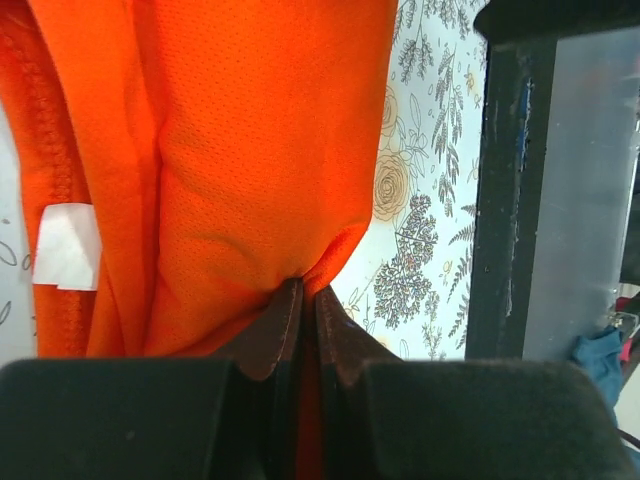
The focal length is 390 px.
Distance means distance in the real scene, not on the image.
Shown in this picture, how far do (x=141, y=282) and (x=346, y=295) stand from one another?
0.118m

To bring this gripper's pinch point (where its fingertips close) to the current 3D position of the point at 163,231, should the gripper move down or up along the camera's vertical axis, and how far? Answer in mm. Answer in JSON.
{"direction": "up", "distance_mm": 21}

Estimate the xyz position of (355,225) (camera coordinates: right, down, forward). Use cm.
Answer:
(1.4, -0.6, 13.1)

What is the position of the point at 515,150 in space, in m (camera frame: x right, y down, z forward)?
(0.171, -0.078, 0.328)

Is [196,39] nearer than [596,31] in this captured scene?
Yes

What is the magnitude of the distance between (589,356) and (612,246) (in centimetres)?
19.4

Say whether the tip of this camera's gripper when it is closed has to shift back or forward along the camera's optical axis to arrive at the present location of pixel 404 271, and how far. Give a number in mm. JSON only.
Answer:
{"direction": "forward", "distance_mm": 94}

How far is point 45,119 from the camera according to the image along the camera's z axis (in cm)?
10.5

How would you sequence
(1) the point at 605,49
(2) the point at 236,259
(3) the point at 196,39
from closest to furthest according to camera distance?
(3) the point at 196,39 → (2) the point at 236,259 → (1) the point at 605,49

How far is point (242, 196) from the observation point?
10.4 centimetres

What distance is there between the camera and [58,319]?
11.5cm

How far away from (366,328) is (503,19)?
161 millimetres

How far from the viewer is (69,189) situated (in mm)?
112

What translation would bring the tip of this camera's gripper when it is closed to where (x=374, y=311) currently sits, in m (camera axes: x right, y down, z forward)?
(0.038, 0.022, 0.080)

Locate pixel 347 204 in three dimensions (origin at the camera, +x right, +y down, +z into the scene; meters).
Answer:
(0.011, -0.012, 0.125)

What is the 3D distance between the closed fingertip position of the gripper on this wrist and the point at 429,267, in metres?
0.139

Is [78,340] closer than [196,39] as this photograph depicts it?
No

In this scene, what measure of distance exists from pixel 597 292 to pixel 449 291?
465mm

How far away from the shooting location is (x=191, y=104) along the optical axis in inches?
3.75

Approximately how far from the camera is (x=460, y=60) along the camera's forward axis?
254 mm

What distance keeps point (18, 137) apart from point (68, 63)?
2.8 centimetres

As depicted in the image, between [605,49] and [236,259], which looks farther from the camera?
[605,49]

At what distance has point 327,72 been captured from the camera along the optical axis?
106 mm

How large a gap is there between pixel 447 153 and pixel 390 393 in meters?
0.247

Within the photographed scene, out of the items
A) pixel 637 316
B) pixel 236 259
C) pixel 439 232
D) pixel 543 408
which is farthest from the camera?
pixel 637 316

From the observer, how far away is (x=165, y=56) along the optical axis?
93 mm

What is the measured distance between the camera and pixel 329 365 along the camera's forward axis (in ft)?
0.241
